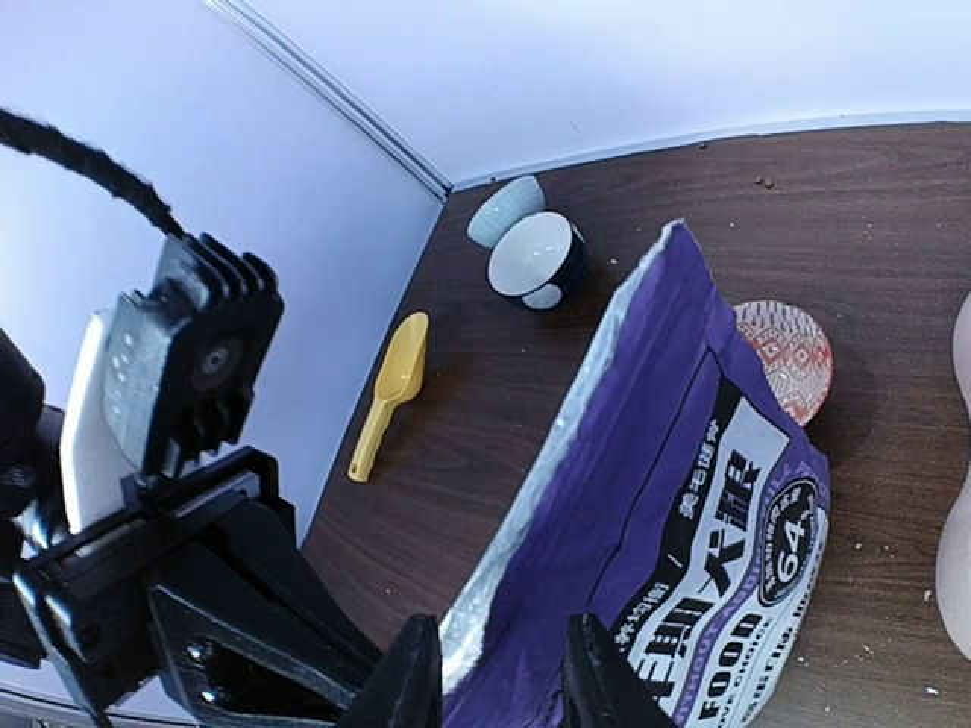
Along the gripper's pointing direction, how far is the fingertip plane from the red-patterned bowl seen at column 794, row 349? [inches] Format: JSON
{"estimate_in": 10.7}
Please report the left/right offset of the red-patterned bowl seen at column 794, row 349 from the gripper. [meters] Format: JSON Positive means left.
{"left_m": -0.236}
